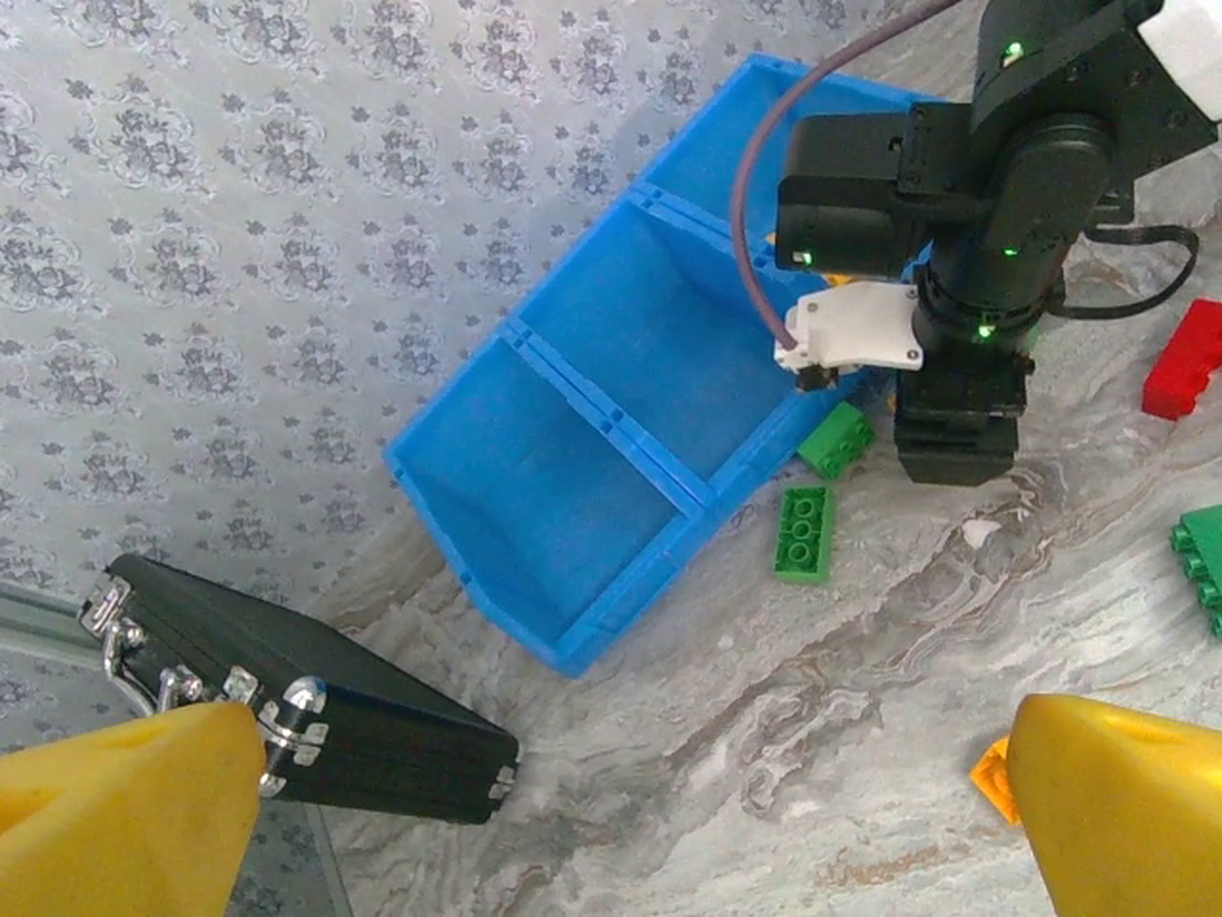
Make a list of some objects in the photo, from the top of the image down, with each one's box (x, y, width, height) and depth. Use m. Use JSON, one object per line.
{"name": "blue plastic bin", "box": [386, 57, 475, 619], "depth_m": 0.660}
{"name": "green toy brick", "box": [798, 403, 76, 78], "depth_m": 0.512}
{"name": "green toy brick", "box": [775, 487, 59, 98], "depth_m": 0.504}
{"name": "black case", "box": [80, 554, 439, 269], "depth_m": 0.415}

